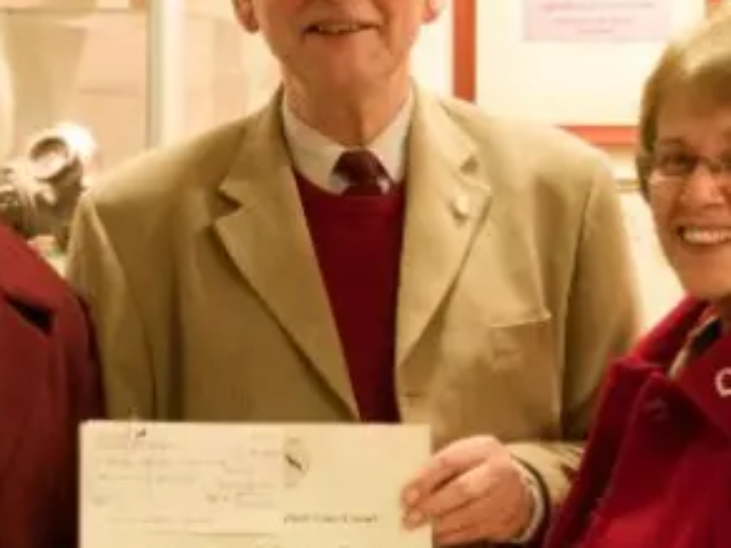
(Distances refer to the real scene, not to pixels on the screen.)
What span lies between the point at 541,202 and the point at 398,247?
0.17 m

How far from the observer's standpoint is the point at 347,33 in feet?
5.80

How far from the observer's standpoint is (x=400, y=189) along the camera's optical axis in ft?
6.01

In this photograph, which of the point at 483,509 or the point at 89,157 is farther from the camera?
the point at 89,157

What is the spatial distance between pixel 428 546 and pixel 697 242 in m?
0.38

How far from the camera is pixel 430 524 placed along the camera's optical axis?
163cm

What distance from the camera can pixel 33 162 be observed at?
8.87 feet

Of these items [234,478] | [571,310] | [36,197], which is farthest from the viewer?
[36,197]

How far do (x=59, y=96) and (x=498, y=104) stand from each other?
30.7 inches

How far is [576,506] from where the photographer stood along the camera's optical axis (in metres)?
1.66

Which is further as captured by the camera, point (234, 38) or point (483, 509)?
point (234, 38)

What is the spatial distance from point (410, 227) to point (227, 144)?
243 millimetres

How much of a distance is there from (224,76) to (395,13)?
111 centimetres

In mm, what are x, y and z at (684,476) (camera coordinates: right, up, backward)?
(285, -181, -1519)

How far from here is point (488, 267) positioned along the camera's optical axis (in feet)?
5.93

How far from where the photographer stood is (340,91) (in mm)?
1791

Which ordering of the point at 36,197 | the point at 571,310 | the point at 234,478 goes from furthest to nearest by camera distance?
the point at 36,197, the point at 571,310, the point at 234,478

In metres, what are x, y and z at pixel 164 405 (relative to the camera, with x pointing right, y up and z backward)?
(-0.22, -0.14, -1.81)

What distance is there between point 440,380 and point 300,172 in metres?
0.28

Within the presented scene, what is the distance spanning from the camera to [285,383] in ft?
5.74

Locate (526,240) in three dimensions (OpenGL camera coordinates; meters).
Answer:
(0.17, 0.04, -1.84)

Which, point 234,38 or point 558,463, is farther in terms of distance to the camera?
point 234,38

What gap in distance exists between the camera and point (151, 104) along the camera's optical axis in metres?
2.68
